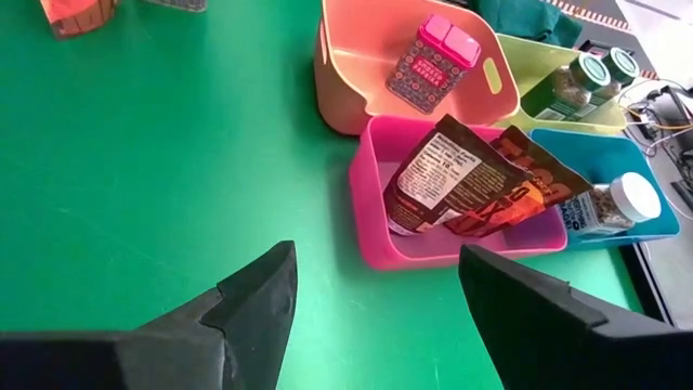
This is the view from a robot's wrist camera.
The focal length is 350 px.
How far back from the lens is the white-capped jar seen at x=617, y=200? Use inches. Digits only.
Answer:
12.2
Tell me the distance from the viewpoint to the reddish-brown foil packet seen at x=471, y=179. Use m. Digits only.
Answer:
0.270
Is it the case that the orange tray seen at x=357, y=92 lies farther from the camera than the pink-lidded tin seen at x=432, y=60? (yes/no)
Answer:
no
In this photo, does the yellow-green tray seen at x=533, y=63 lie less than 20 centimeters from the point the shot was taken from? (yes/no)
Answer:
no
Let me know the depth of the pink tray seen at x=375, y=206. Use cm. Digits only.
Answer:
27.4
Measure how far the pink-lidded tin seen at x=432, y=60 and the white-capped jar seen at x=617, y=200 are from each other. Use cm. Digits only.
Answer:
21.5
